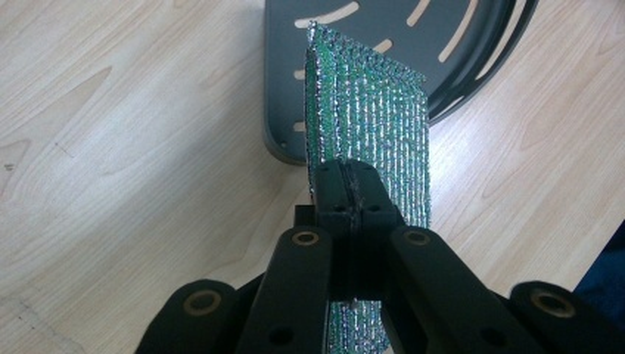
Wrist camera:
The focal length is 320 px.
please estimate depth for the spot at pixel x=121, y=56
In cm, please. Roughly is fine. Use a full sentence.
Relative to the camera, the spot at pixel x=121, y=56 sits at a depth of 22 cm.

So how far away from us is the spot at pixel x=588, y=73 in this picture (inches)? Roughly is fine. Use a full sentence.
The camera is separated from the spot at pixel x=588, y=73 by 12 in.

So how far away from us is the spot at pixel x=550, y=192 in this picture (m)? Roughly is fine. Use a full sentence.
From where the picture was taken, the spot at pixel x=550, y=192 is about 0.28 m away.

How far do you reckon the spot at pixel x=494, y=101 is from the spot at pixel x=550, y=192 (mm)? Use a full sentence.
The direct distance between the spot at pixel x=494, y=101 and the spot at pixel x=550, y=192 works out to 97 mm.

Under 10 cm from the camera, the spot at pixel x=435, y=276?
Yep

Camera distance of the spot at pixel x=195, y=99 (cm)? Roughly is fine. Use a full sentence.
Seen from the camera, the spot at pixel x=195, y=99 lies at a depth of 23 cm.

